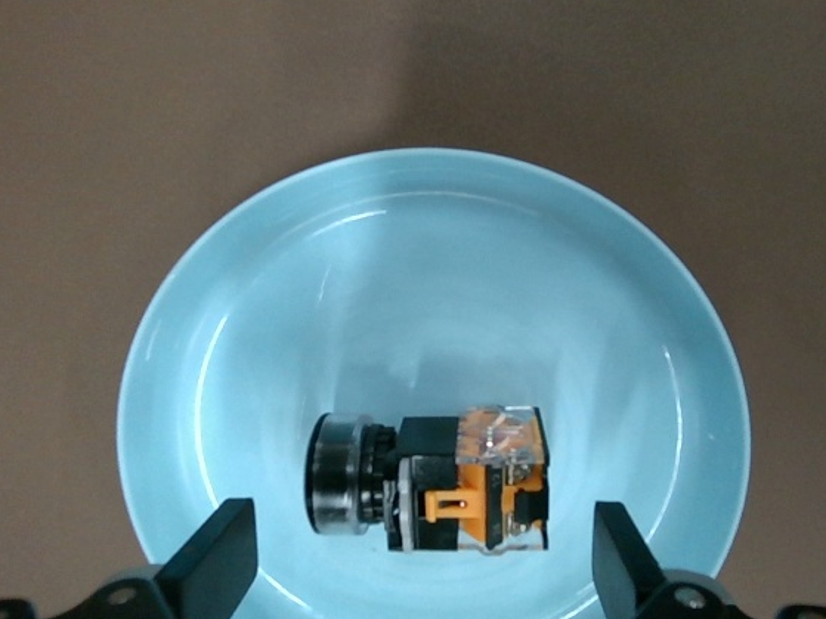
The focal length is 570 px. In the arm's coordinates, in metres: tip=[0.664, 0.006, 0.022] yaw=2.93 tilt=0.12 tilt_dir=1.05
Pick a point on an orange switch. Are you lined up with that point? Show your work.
Orange switch: at (426, 479)
Where the gripper would land: (423, 533)
Offset right in the picture: about 0.002 m
Offset up in the picture: about 0.022 m
Picture right, in the arm's axes = (cos(yaw), sin(yaw)) = (cos(2.93), sin(2.93)) = (-0.978, 0.210)
Picture up, in the arm's axes = (-sin(yaw), cos(yaw)) = (-0.210, -0.978)
Move = offset right * picture right + offset up * picture up = 0.002 * (-0.978, 0.210) + 0.022 * (-0.210, -0.978) = (-0.007, -0.021) m
Target = tip + move = (0.664, 0.006) + (-0.007, -0.021) = (0.657, -0.015) m
Distance to move = sqrt((-0.007)^2 + (-0.021)^2) = 0.022 m
Lined up (within 0.02 m)? 0.022 >= 0.02, so no
